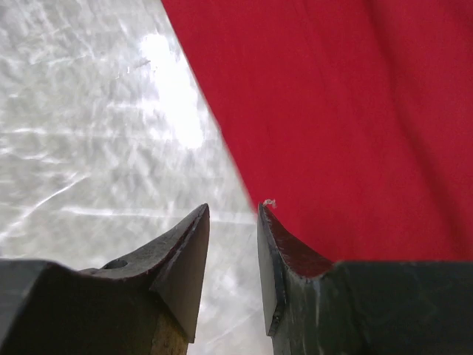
(1) left or right to line up w/ the red cloth at (341,99)?
Solution: Right
(2) After a 20 cm push forward along its pointing axis, is the end effector still shy of the red cloth at (341,99)? Answer yes or no.
Solution: No
